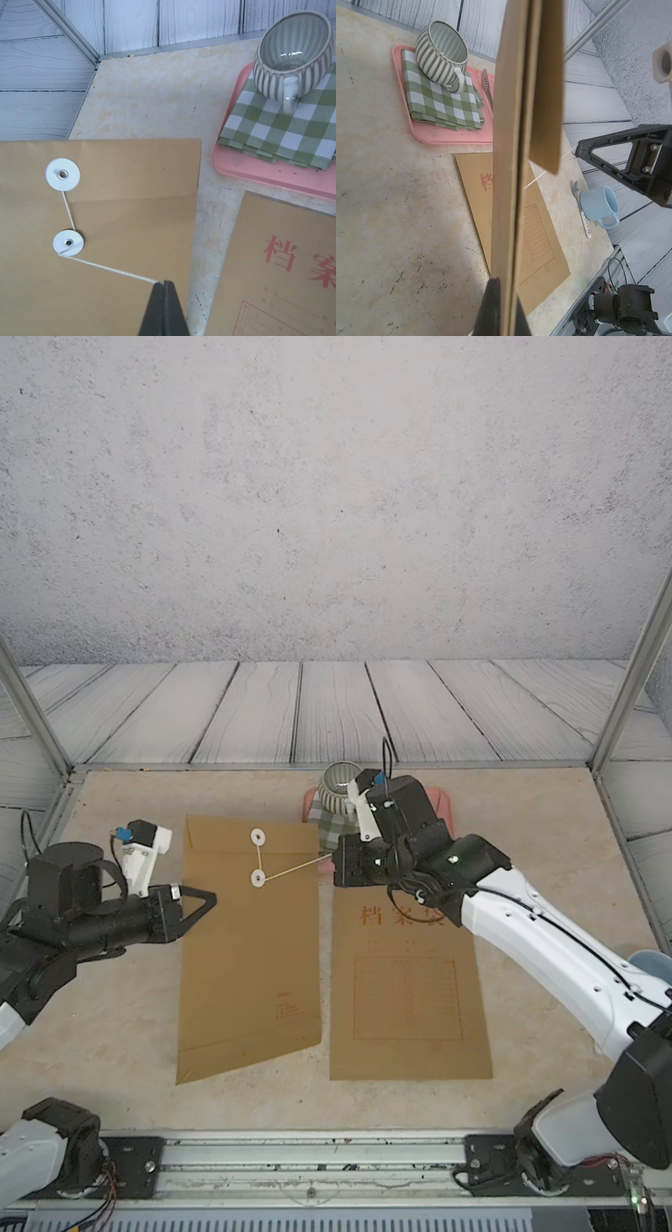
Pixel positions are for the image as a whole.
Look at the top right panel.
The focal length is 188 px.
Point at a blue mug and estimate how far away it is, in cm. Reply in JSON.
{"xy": [598, 204], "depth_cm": 61.6}
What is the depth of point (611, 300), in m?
0.46
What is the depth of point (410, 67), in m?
0.38
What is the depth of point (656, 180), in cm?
17.7
